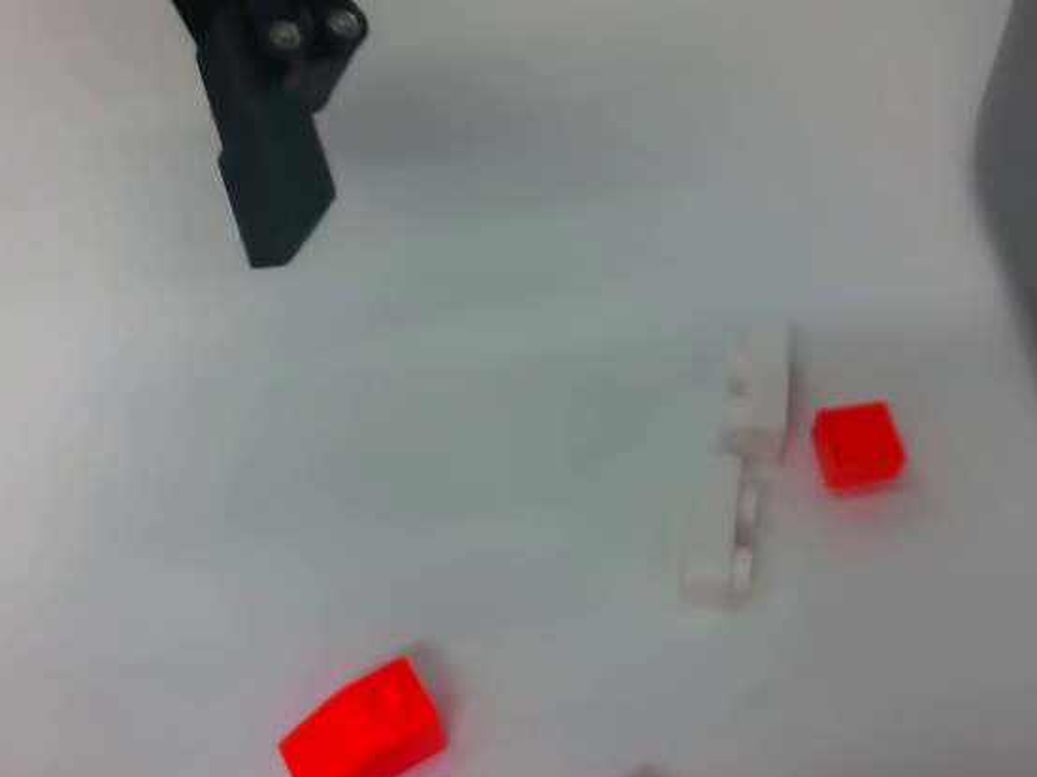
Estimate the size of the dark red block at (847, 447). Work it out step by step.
True size ≈ 1.7 cm
Opposite edges: (819, 456), (897, 434)
Size in pixels = √((897 − 819)² + (456 − 434)²) = 81 px
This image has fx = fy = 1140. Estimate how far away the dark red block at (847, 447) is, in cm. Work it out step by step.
Distance from the camera = focal length × true size / size in pixels = 1140 × 1.7 / 81 = 23.9 cm
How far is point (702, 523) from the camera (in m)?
0.253
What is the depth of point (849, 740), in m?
0.231
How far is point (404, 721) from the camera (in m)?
0.226
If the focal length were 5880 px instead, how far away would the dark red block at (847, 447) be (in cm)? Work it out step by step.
Distance from the camera = focal length × true size / size in pixels = 5880 × 1.7 / 81 = 123.4 cm
